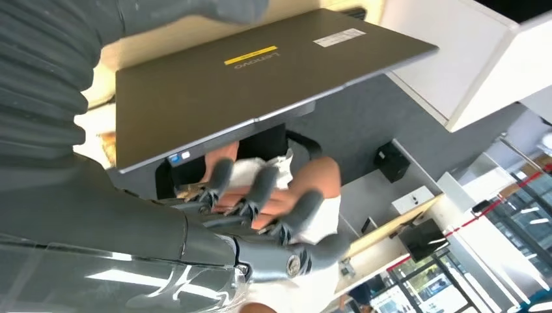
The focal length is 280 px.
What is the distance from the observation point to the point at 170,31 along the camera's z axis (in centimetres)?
41.6

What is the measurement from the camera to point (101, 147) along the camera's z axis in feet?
1.666

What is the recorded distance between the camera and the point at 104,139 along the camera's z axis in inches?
19.75
